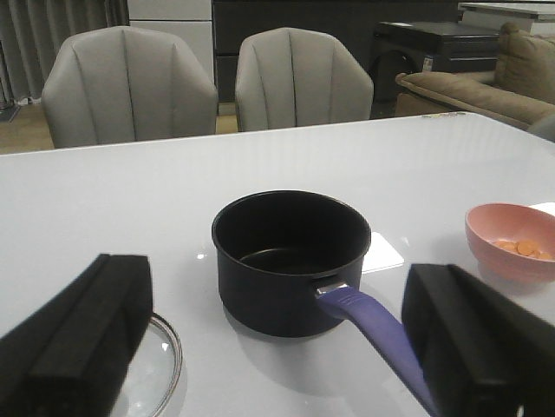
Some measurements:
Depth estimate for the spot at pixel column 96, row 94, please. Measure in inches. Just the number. 48.1
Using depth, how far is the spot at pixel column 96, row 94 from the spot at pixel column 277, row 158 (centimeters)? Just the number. 67.3
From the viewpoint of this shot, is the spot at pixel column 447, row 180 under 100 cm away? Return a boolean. true
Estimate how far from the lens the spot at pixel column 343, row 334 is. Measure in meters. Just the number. 0.432
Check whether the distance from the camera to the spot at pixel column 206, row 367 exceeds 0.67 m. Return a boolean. false
